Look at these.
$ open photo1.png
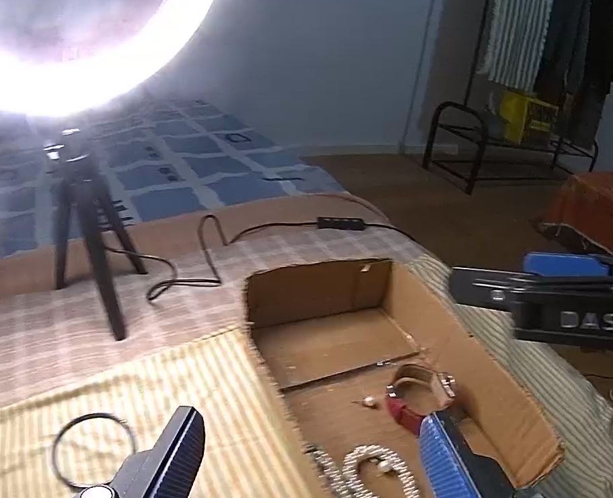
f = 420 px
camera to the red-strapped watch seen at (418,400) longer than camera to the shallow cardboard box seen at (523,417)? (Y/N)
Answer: Y
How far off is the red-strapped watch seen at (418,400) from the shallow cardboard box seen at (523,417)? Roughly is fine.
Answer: 4 in
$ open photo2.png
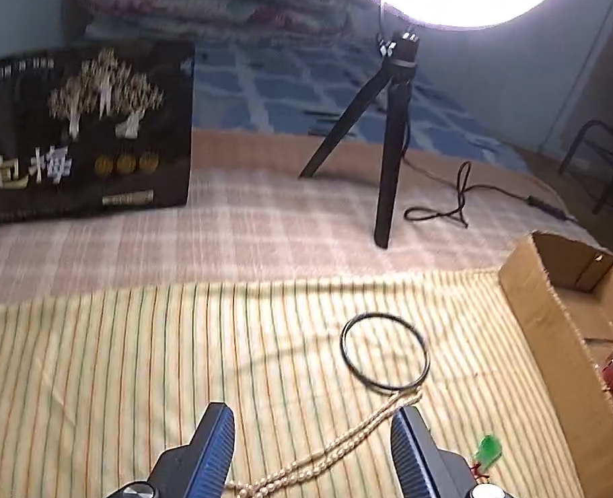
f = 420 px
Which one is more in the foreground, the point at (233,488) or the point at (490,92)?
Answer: The point at (233,488)
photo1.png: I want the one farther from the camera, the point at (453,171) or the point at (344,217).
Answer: The point at (453,171)
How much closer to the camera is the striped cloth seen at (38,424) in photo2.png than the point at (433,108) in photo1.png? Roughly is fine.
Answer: 78 in
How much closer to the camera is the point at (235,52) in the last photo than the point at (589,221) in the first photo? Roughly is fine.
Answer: 19 in
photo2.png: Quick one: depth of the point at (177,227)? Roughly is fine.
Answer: 14 in
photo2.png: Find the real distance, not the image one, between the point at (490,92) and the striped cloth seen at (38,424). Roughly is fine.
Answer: 82 in
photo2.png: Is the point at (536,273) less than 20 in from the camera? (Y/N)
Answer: Y
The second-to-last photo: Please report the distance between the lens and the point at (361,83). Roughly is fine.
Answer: 75 in
